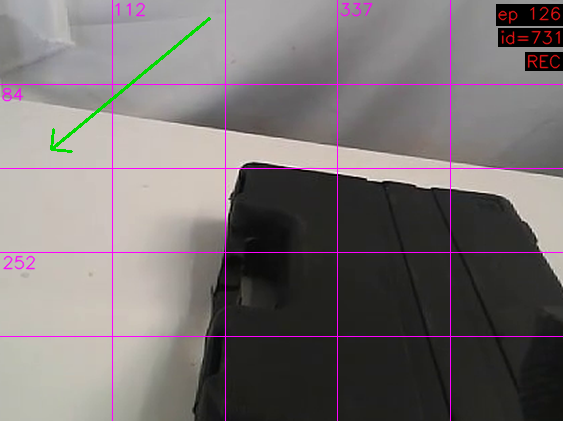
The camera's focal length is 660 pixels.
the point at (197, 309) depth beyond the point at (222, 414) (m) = 0.154
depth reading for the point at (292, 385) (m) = 0.308
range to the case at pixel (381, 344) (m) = 0.344
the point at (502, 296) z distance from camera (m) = 0.402
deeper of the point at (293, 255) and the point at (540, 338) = point at (293, 255)
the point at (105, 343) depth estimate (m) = 0.402
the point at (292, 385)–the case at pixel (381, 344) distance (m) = 0.060
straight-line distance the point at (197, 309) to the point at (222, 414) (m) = 0.158
